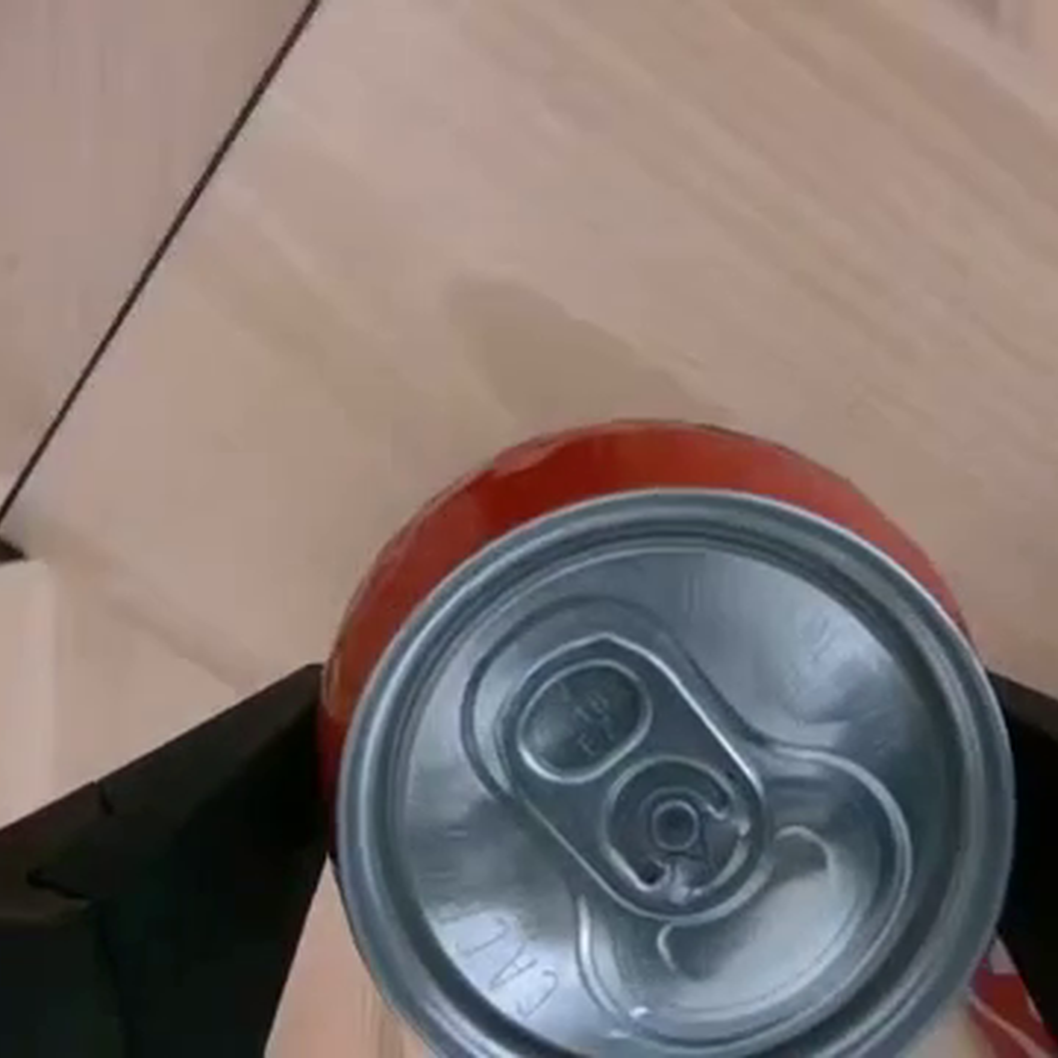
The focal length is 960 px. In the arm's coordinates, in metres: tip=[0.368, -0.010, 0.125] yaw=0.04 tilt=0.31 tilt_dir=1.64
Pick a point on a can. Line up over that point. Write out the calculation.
Can: pixel (665, 739)
Going straight down, the gripper lands at: (648, 694)
Gap right in the picture ~ -0.001 m
Gap up in the picture ~ 0.002 m
Picture right, in the arm's axes = (cos(yaw), sin(yaw)) = (cos(0.04), sin(0.04)) = (0.999, 0.040)
Picture up, in the arm's axes = (-sin(yaw), cos(yaw)) = (-0.040, 0.999)
Move = gap right * picture right + gap up * picture up = -0.001 * (0.999, 0.040) + 0.002 * (-0.040, 0.999) = (-0.001, 0.002) m
Goal = tip + move = (0.368, -0.010) + (-0.001, 0.002) = (0.367, -0.008) m
Length of the move = sqrt((-0.001)**2 + 0.002**2) = 0.002 m
Lined up before moving (within 0.02 m)? 0.002 < 0.02, so yes
